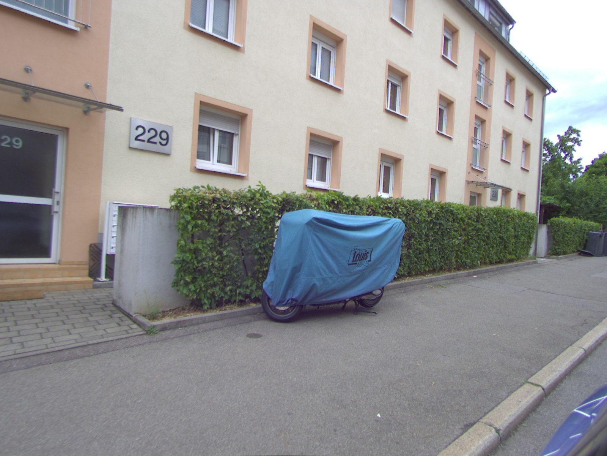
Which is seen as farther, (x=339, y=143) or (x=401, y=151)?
(x=401, y=151)

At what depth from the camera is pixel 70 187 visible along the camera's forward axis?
227 inches

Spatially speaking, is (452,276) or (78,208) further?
(452,276)

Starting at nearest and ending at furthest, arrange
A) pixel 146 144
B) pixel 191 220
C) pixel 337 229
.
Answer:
pixel 191 220, pixel 337 229, pixel 146 144

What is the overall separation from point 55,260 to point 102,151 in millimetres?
1847

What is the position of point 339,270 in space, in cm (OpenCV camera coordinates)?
(45, 51, 471)

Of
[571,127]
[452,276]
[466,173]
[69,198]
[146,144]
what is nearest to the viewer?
[69,198]

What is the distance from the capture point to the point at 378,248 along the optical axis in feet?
16.9

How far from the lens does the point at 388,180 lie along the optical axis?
1250 cm

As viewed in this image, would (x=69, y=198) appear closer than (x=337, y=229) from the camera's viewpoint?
No

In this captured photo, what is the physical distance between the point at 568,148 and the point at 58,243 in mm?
34432

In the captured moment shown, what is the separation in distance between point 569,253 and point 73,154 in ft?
56.1

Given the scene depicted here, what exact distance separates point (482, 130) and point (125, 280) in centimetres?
1621

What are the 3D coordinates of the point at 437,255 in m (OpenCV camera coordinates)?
(2.95, 0.58, 8.46)

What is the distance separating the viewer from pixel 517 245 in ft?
38.8

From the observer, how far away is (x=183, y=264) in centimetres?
434

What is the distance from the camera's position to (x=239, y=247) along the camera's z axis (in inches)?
196

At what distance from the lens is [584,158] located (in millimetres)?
28205

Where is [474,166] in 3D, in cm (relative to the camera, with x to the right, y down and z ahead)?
(696, -241, 1574)

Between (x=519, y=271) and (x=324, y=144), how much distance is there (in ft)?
19.7

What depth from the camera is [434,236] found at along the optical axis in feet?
27.1

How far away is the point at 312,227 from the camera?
4.49 metres

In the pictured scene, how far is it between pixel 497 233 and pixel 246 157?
7156 mm
